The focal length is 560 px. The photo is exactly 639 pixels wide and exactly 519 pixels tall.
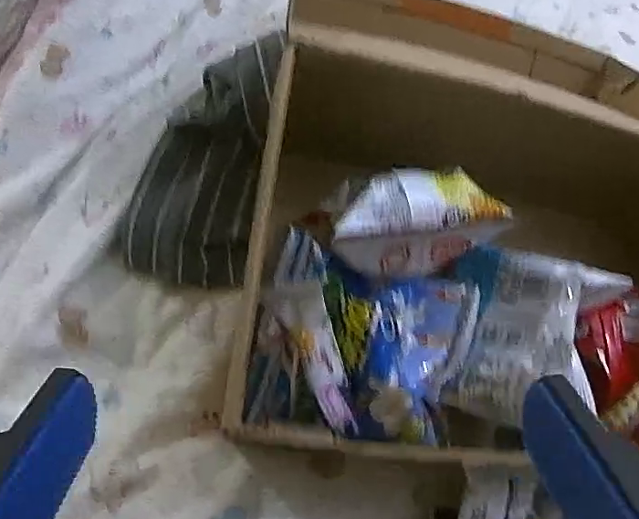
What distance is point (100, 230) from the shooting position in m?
0.33

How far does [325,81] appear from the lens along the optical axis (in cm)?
28.1

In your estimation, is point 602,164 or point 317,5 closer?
point 602,164

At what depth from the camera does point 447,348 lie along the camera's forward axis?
27.9 centimetres

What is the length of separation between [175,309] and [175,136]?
0.10 meters

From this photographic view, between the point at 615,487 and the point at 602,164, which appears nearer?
the point at 615,487

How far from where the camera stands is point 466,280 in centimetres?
30.3

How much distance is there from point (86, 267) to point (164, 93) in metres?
0.17

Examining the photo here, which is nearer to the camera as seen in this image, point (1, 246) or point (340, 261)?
point (340, 261)

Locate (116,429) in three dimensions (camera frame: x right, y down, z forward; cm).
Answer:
(-10.1, 8.7, 26.2)

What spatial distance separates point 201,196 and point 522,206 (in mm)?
218

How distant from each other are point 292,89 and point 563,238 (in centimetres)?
21.9

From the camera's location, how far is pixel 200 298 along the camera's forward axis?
1.064 ft

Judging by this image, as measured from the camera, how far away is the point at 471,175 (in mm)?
353

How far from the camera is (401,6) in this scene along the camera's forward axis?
1.362 feet

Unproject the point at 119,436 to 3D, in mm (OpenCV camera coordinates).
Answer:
(-99, 89, 260)

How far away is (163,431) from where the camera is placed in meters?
0.27

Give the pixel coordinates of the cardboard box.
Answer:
[497,150]
